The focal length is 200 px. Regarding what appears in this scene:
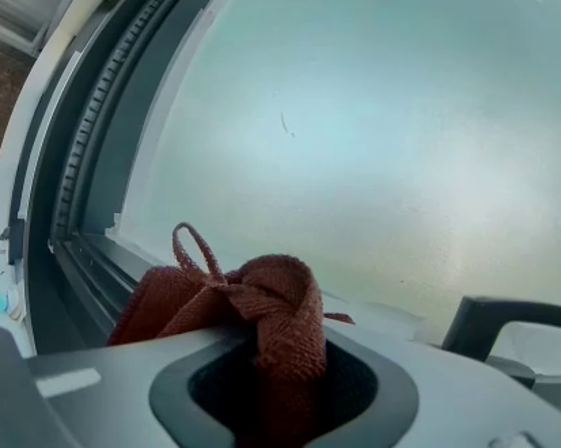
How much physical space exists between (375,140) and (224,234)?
145mm

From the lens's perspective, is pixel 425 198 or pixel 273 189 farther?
pixel 273 189

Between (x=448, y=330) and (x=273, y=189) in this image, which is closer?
(x=448, y=330)

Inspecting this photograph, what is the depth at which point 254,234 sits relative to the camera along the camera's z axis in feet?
0.547

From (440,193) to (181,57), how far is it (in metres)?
0.374

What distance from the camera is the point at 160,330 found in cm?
9.0

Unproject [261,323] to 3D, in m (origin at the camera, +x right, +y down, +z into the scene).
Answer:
(-0.008, 0.039, 0.076)

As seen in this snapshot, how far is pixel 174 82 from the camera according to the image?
0.241m

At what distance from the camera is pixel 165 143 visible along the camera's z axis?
0.229 metres

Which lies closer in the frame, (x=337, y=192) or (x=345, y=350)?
(x=345, y=350)

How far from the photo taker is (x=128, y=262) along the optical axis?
18.3 cm

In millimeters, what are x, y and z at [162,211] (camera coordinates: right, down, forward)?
(-135, -14, 217)

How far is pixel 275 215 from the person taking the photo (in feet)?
0.529

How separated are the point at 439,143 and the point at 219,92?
22.1 centimetres

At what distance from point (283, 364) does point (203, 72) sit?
30.8cm

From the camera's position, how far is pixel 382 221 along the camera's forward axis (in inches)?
5.12

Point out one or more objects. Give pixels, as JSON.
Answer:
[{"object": "glass", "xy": [400, 122]}]

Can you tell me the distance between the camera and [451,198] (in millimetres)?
113
